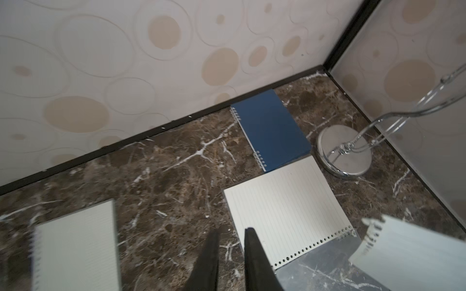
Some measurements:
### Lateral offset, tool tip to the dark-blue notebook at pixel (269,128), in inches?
right 4.3 in

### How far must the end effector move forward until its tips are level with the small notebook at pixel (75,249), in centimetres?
approx. 14.4 cm

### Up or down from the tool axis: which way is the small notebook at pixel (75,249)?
down

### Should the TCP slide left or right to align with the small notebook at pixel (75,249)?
left

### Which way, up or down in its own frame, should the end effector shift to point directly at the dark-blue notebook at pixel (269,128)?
down

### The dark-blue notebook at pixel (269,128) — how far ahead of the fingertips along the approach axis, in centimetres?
approx. 37.0 cm

